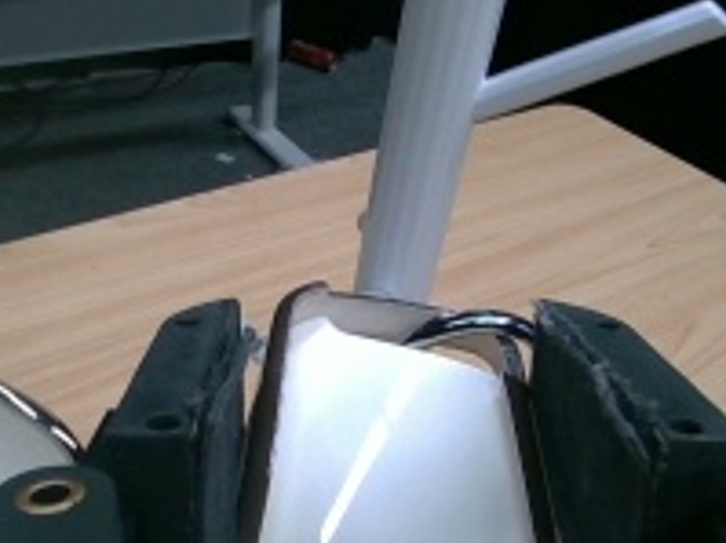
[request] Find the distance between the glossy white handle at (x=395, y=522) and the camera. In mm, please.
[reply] Approx. 78mm.
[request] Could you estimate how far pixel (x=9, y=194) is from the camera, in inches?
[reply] Approx. 62.5in.
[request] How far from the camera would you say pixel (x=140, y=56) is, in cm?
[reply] Approx. 205.8cm.
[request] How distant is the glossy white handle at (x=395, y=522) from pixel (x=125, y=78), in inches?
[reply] Approx. 85.5in.
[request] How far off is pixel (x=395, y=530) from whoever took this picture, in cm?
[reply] Approx. 7.8cm.
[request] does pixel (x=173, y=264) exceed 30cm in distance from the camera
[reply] Yes.
